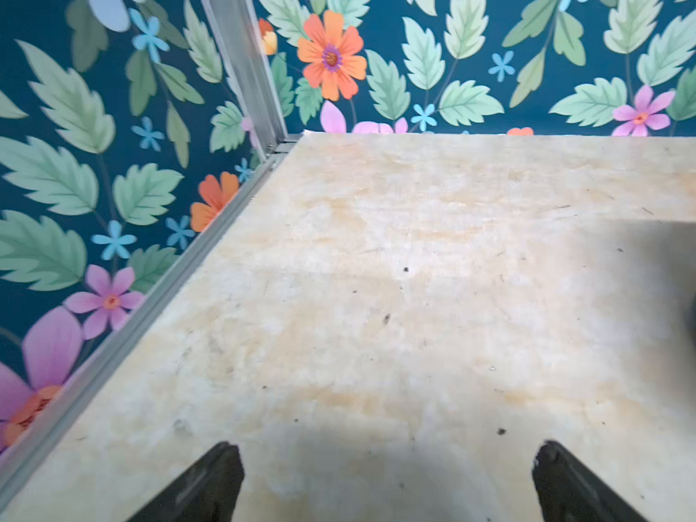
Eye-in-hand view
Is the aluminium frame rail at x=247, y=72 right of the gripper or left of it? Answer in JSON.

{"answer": "left"}

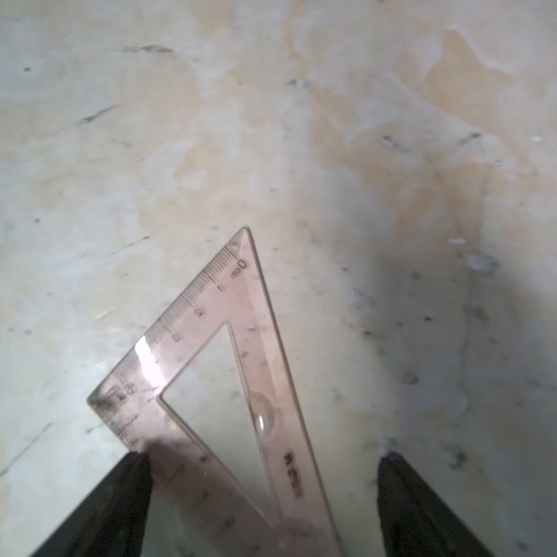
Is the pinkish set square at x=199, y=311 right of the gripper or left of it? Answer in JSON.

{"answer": "left"}

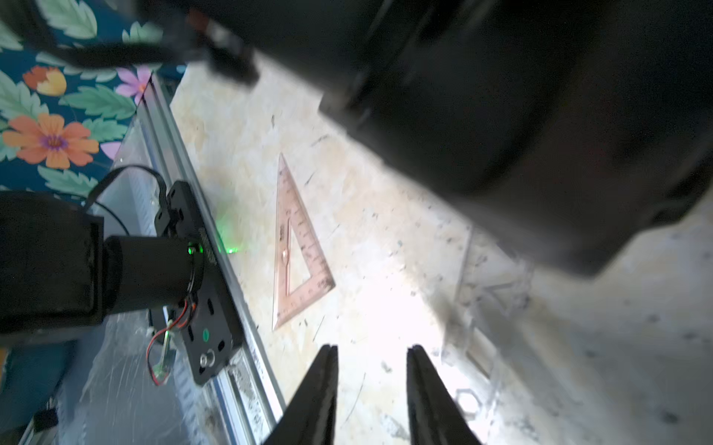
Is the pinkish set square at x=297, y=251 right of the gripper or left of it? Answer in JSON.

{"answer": "left"}

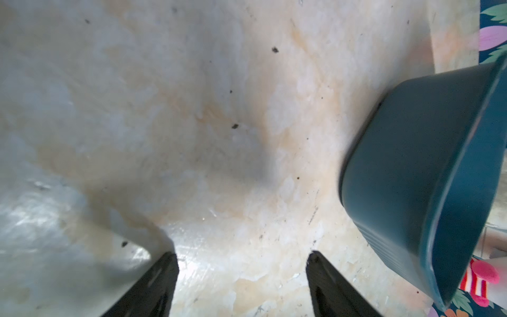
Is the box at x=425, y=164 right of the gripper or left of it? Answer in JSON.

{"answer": "right"}

